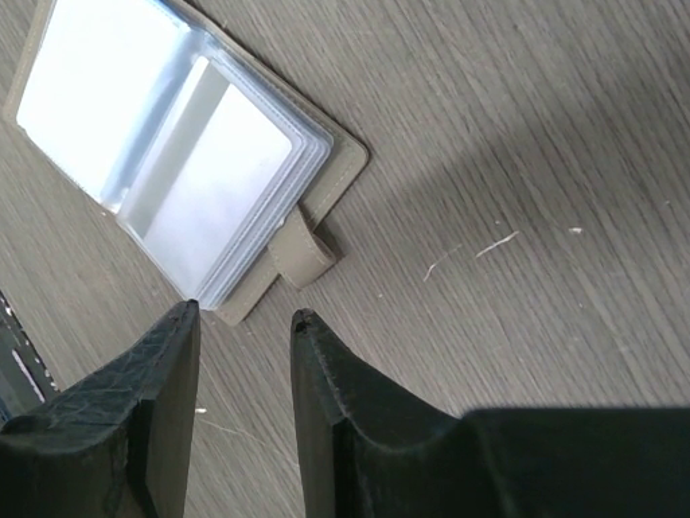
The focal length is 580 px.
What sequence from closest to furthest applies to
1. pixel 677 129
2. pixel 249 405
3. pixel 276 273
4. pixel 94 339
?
pixel 677 129, pixel 276 273, pixel 249 405, pixel 94 339

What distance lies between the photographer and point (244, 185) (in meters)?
0.219

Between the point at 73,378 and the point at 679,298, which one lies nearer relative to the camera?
the point at 679,298

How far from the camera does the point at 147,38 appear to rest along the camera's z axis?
21.8 centimetres

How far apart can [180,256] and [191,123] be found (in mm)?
57

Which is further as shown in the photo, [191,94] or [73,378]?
[73,378]

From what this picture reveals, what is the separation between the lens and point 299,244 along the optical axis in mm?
226

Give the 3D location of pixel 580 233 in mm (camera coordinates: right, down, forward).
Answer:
(75, -8, 203)

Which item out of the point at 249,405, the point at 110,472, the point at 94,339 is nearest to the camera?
the point at 110,472

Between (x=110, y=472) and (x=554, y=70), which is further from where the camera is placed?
(x=554, y=70)

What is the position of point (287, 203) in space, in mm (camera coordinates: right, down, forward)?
(-22, -21, 219)

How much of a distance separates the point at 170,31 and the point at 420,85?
0.096m

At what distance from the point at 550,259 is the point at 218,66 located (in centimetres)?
13.6

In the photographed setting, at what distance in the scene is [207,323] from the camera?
272 mm

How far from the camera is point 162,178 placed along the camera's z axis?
23.7cm

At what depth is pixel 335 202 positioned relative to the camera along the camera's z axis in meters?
0.226

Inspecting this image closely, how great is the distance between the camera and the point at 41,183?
0.279m

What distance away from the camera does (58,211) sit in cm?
28.2

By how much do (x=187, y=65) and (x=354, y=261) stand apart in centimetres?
10.1

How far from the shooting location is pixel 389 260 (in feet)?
0.751

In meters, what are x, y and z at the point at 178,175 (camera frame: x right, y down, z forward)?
(-0.069, -0.034, 0.232)

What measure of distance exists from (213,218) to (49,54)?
10.7 centimetres

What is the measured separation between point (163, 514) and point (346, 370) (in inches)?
1.47
